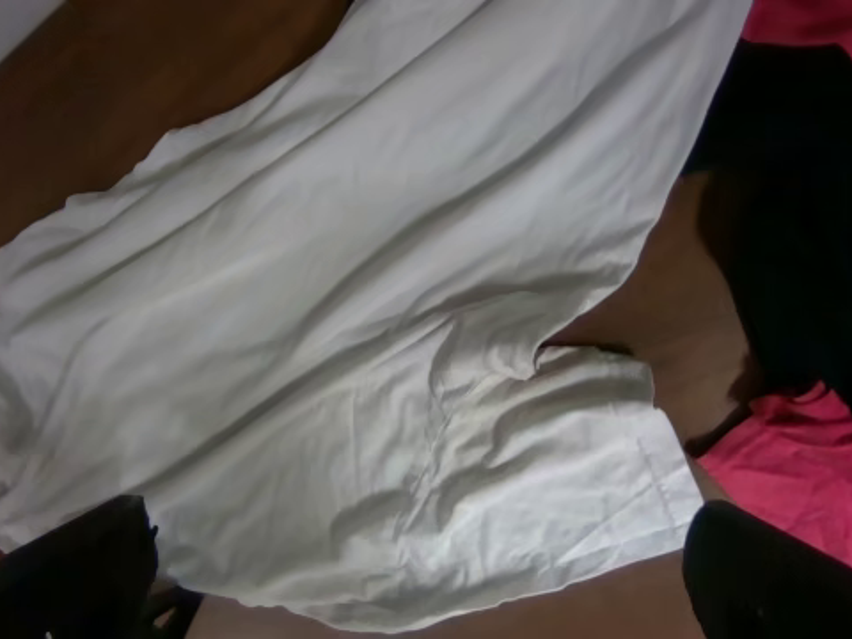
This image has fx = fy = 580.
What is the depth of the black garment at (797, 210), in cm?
30.4
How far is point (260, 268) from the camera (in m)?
0.397
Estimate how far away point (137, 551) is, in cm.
9.1
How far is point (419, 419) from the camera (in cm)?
39.3
